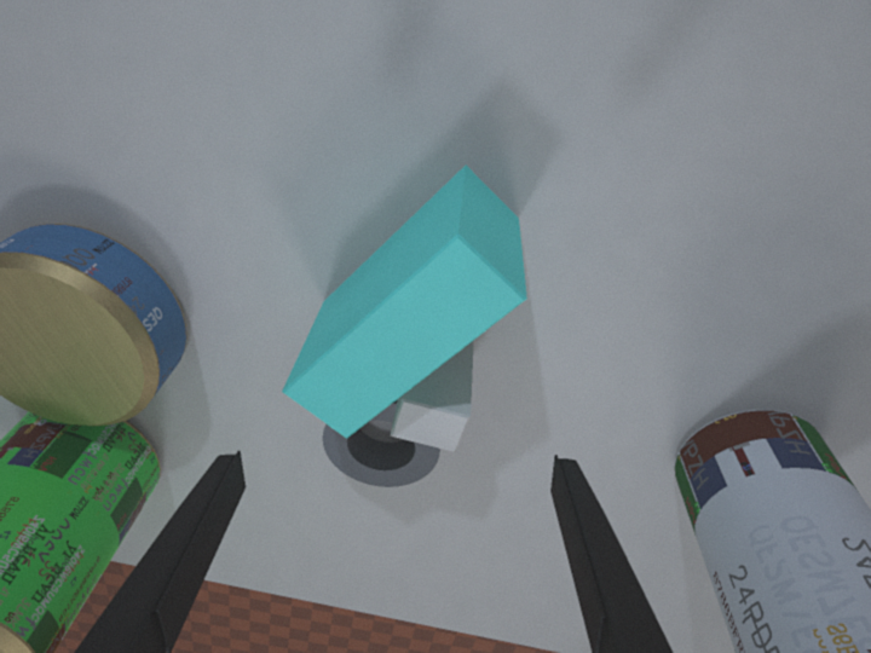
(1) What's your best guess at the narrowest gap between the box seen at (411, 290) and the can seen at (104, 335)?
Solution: 6 centimetres
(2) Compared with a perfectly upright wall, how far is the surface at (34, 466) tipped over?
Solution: 0°
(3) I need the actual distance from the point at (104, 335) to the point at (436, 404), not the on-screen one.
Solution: 13 centimetres
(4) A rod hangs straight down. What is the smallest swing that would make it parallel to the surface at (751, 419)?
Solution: 0°
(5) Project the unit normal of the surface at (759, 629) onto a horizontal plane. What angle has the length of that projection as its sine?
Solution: 90°
